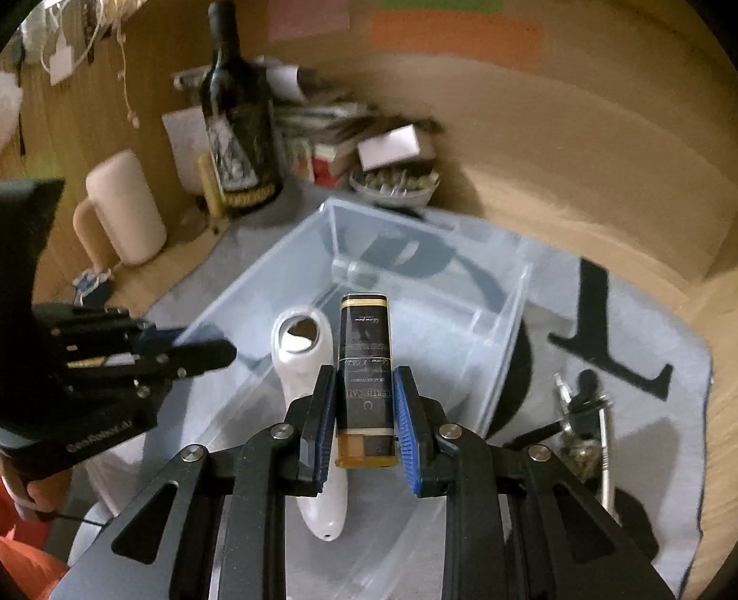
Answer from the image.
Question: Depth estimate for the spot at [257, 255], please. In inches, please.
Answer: 11.7

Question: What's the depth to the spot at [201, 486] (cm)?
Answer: 5.4

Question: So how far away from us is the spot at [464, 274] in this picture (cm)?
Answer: 20.8

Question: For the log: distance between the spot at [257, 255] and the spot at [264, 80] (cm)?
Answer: 19.8

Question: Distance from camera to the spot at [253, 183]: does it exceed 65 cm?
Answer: No.

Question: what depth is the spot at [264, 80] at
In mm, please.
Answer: 235

